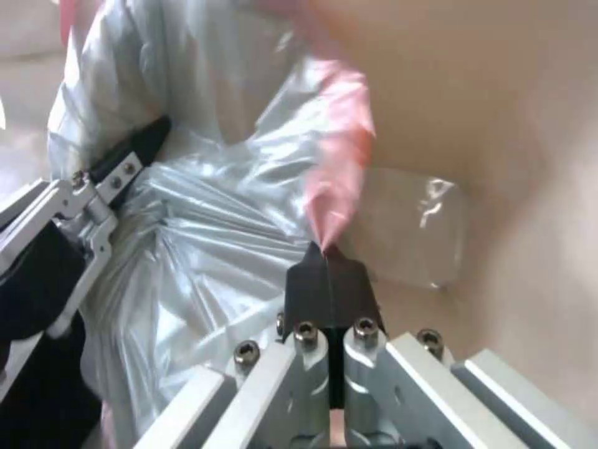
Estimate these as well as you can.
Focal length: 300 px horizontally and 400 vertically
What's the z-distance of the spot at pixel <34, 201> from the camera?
Close to 6 inches.
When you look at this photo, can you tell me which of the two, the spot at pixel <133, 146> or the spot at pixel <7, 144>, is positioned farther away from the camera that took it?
The spot at pixel <7, 144> is farther.
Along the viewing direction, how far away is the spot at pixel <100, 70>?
7 inches from the camera.
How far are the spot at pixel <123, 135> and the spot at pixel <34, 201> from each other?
My estimate is 2 inches.
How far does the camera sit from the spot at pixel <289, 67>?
About 7 inches.
